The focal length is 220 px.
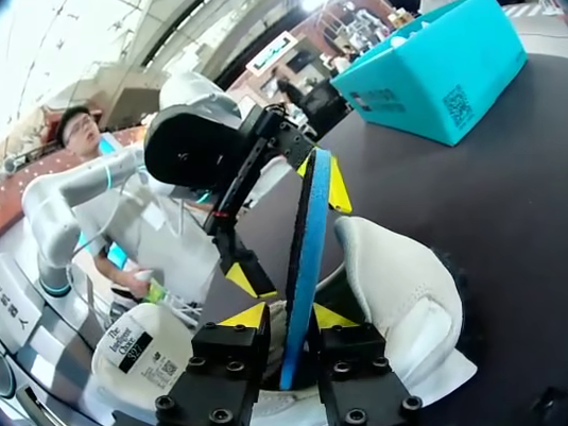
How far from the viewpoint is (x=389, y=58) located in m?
0.192

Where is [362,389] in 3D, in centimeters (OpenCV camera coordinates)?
(2.4, 5.5, 5.1)

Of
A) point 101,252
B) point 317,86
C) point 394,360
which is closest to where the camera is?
point 394,360

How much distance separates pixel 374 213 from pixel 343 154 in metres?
0.267

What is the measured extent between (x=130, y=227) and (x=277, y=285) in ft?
2.295

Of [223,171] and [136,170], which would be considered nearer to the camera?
[223,171]

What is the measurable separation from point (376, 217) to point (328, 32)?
264.01 inches

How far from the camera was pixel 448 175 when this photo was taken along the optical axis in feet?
0.657

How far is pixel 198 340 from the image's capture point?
2.77 inches

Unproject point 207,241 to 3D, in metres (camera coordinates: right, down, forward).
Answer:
(-0.327, 0.120, 0.912)

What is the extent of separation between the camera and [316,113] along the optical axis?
1489mm

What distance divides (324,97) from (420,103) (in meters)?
1.458

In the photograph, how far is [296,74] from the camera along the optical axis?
5634mm

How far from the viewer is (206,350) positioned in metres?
0.069

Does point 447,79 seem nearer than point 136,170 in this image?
Yes

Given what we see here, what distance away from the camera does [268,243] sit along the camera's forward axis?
0.496 metres

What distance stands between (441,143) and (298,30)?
701.1cm

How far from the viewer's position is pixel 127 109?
4544mm

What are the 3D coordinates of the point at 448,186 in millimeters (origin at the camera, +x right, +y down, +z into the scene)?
(176, -31, 192)

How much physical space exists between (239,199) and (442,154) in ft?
0.826

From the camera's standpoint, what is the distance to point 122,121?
15.180ft

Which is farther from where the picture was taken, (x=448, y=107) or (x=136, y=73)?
(x=136, y=73)

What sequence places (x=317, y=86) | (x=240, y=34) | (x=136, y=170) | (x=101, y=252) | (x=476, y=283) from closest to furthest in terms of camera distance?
(x=476, y=283)
(x=136, y=170)
(x=101, y=252)
(x=317, y=86)
(x=240, y=34)
